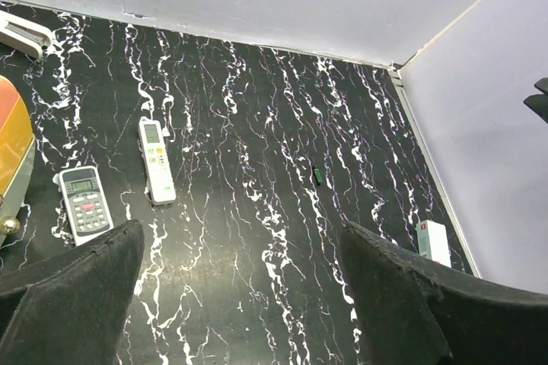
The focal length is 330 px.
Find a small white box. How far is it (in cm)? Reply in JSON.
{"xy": [432, 232], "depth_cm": 71.8}
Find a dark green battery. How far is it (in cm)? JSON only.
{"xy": [315, 170], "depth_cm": 69.6}
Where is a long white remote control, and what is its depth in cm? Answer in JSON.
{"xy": [84, 199], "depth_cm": 47.5}
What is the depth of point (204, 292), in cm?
50.7
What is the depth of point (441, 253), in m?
0.70
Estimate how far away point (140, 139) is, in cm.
56.3
